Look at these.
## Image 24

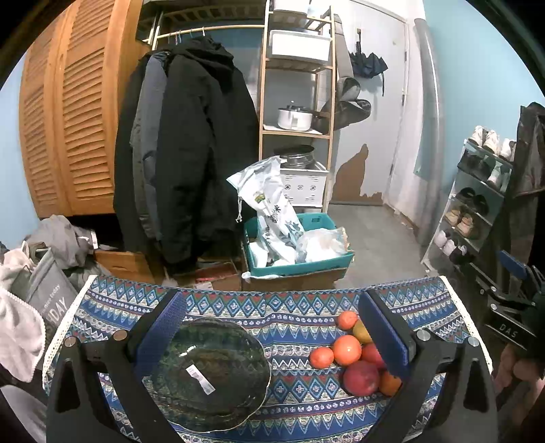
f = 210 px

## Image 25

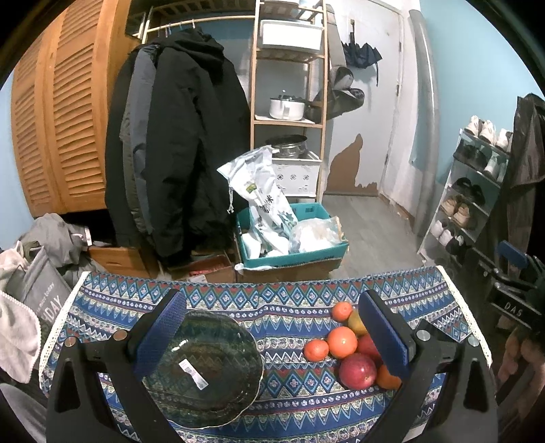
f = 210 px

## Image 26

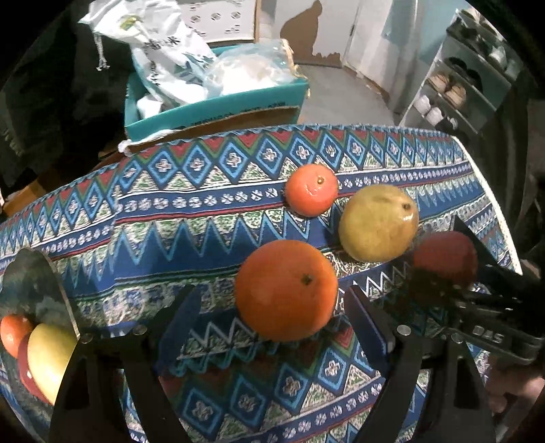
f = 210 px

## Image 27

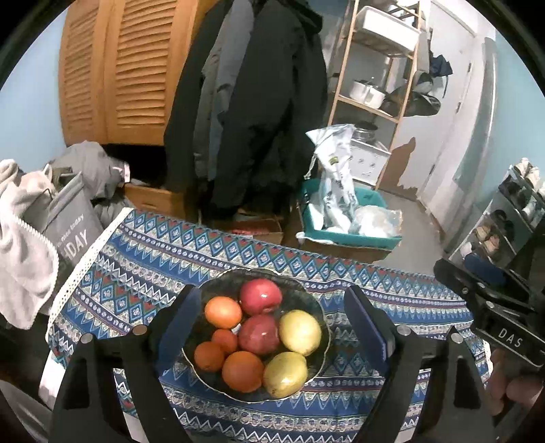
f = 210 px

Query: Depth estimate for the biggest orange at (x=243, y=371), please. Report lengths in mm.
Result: about 237 mm
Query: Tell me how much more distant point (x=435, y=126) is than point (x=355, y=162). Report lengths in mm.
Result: about 436 mm
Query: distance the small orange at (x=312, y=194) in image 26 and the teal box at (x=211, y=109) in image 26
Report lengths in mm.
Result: about 257 mm
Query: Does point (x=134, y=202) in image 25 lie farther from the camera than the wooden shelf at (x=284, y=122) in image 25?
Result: no
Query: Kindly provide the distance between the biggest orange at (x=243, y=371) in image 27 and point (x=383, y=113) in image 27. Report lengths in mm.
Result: about 902 mm
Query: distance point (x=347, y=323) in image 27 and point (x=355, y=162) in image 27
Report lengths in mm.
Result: about 634 mm
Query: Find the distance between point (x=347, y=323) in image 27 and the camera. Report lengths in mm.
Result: about 351 mm
